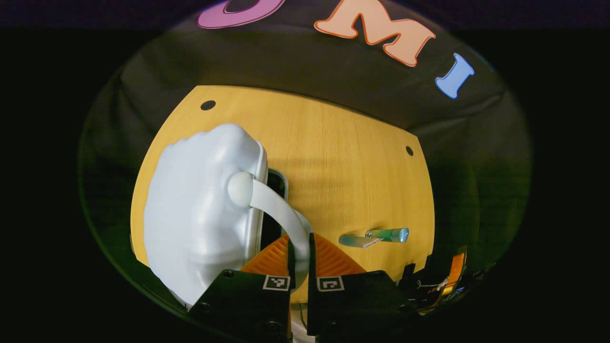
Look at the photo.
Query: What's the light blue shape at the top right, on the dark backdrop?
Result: It's a capital letter I.
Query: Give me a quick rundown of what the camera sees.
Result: A wide-angle view looks down on a light wood tabletop with a dark backdrop behind it. A pale grey-blue object with a curved handle sits at the left, and a small green item lies to the right. The gripper's jaws are at the bottom, and big colourful letters show along the top.
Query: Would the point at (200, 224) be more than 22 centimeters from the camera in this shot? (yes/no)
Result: No
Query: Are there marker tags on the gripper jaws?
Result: Yes, each jaw has a small black-and-white square tag on it.
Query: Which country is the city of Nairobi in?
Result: Nairobi is in Kenya.
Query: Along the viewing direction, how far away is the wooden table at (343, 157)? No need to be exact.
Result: 36 centimeters
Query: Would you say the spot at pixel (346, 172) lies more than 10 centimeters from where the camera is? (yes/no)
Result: Yes
